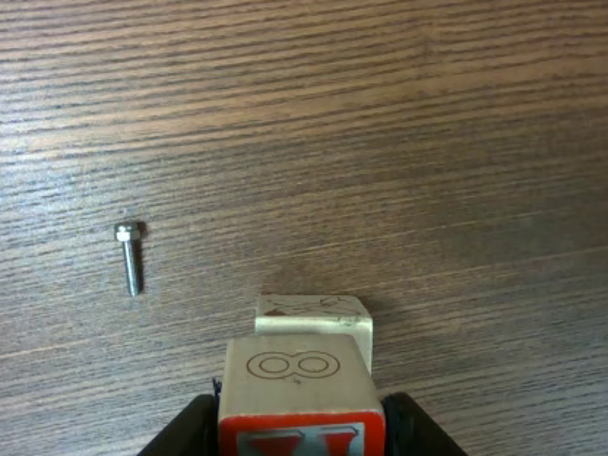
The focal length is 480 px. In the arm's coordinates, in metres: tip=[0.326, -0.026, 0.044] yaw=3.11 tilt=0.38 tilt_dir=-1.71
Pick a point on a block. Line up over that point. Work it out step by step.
Block: pixel (300, 415)
Where the gripper would land: (304, 417)
Error right in the picture: about -0.001 m
Error up in the picture: about 0.006 m
Picture right, in the arm's axes = (cos(yaw), sin(yaw)) = (cos(3.11), sin(3.11)) = (-1.000, 0.032)
Picture up, in the arm's axes = (-sin(yaw), cos(yaw)) = (-0.032, -1.000)
Move = error right * picture right + error up * picture up = -0.001 * (-1.000, 0.032) + 0.006 * (-0.032, -1.000) = (0.001, -0.006) m
New position = tip + move = (0.326, -0.026) + (0.001, -0.006) = (0.327, -0.032) m
Length of the move = sqrt(0.001^2 + (-0.006)^2) = 0.006 m
Lined up before the move (within 0.02 m)? 0.006 < 0.02, so yes
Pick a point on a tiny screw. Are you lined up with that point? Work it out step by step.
Tiny screw: pixel (127, 228)
Where the gripper would land: (304, 417)
Error right in the picture: about -0.051 m
Error up in the picture: about 0.035 m
Picture right, in the arm's axes = (cos(yaw), sin(yaw)) = (cos(3.11), sin(3.11)) = (-1.000, 0.032)
Picture up, in the arm's axes = (-sin(yaw), cos(yaw)) = (-0.032, -1.000)
Move = error right * picture right + error up * picture up = -0.051 * (-1.000, 0.032) + 0.035 * (-0.032, -1.000) = (0.050, -0.037) m
New position = tip + move = (0.326, -0.026) + (0.050, -0.037) = (0.376, -0.063) m
Length of the move = sqrt(0.050^2 + (-0.037)^2) = 0.062 m
Lined up (within 0.02 m)? 0.062 >= 0.02, so no
